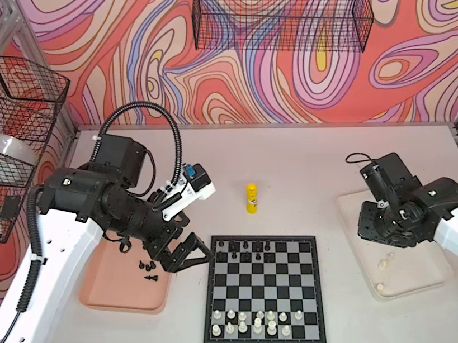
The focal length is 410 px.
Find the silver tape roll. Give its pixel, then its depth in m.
(9, 146), 0.749 m
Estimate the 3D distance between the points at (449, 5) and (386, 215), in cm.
64.4
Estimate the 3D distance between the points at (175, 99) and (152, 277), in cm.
52.6
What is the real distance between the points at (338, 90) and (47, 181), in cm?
90.6
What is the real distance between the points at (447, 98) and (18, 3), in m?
1.17
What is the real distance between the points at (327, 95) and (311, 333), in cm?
67.0
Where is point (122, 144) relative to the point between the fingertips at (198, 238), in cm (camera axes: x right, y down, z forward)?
-8.7, -15.4, -13.7
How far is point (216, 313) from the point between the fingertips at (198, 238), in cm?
23.4
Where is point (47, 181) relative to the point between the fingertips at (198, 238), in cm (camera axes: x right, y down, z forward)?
-15.1, -10.6, -21.5
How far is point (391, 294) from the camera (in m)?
0.88
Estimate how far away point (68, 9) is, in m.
0.98
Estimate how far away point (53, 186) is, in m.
0.48
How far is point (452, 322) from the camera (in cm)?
87.2
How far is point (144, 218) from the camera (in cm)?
58.8
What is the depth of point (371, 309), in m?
0.90
